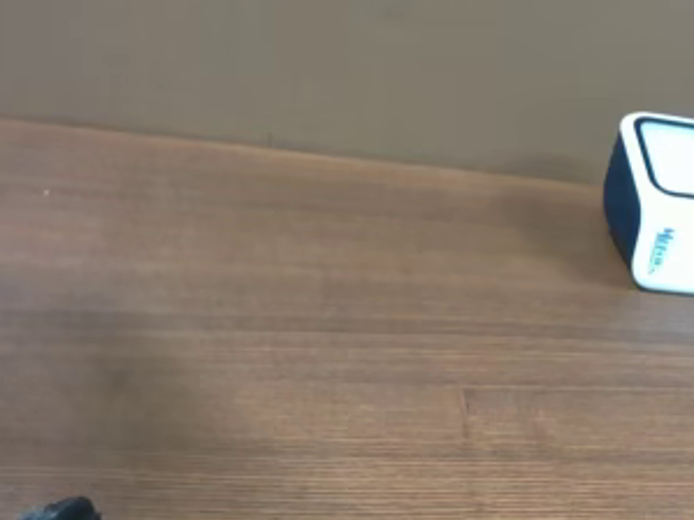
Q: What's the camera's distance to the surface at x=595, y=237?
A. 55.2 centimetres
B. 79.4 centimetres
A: A
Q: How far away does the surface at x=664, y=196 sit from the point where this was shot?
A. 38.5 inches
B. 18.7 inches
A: B
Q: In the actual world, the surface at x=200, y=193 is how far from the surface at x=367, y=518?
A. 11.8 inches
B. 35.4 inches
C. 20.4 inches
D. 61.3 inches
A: A
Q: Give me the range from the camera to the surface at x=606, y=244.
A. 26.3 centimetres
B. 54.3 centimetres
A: B
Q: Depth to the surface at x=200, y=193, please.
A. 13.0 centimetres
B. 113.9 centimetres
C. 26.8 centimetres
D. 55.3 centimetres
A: D
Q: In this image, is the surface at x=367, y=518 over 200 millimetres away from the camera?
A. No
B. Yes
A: B
